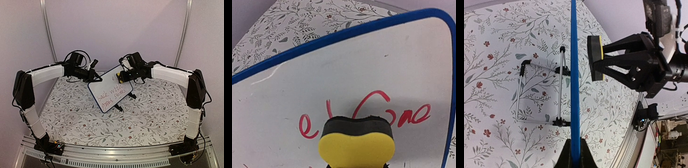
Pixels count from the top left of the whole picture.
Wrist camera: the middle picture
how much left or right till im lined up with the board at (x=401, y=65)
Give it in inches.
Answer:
Right: 1.0 inches
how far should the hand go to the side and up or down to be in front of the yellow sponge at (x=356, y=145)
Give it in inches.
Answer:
Left: 0.0 inches; up: 1.2 inches
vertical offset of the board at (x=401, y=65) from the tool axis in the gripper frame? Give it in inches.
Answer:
Up: 2.3 inches
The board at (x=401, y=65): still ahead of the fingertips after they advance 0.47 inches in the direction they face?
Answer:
Yes
